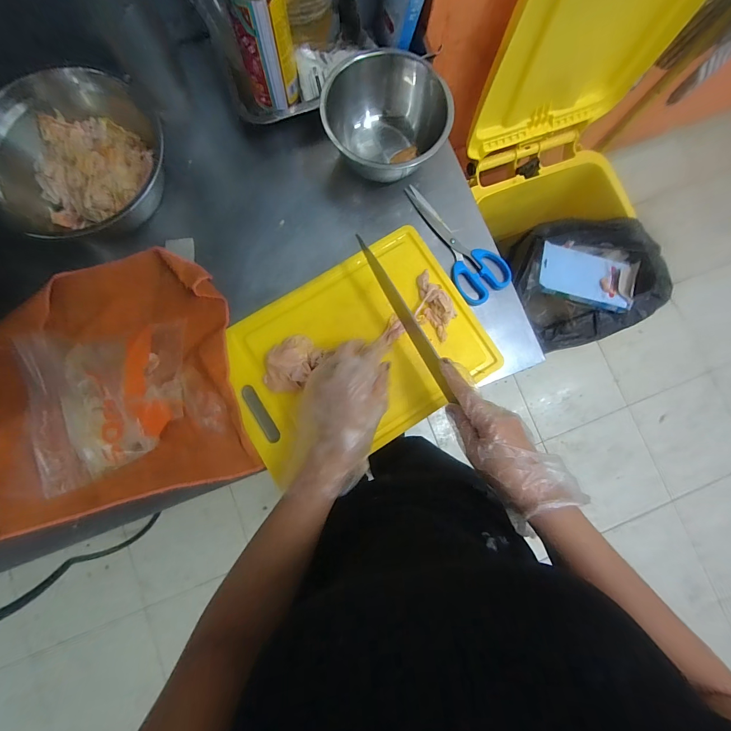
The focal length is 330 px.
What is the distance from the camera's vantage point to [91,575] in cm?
114.5

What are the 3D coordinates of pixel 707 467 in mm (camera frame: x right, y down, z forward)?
(1370, 407, 1302)

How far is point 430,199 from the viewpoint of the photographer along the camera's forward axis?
487mm

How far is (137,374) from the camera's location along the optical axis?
13.92 inches

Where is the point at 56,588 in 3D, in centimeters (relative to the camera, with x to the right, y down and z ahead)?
(-101.4, 73.2, 106.7)

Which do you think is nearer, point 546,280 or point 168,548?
point 546,280

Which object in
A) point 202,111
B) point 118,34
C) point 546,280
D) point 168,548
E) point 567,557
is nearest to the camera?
point 567,557

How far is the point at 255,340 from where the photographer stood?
0.442 m

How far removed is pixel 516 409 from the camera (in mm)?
1307

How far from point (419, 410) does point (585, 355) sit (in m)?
1.182

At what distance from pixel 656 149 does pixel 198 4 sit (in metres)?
2.070

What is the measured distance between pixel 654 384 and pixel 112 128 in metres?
1.769

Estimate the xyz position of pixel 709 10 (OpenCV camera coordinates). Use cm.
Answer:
(72.6, -74.9, 68.6)

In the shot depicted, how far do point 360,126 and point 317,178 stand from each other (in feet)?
0.303

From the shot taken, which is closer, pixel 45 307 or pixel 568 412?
pixel 45 307

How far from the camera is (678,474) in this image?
1294 mm

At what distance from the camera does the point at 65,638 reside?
3.612 ft

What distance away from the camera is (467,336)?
454mm

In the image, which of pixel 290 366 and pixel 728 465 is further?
pixel 728 465

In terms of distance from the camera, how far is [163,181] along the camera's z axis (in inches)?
18.27

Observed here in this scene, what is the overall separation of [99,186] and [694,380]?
6.153 ft

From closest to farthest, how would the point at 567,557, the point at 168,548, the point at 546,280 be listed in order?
the point at 567,557 → the point at 546,280 → the point at 168,548

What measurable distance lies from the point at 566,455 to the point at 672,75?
119.4 cm
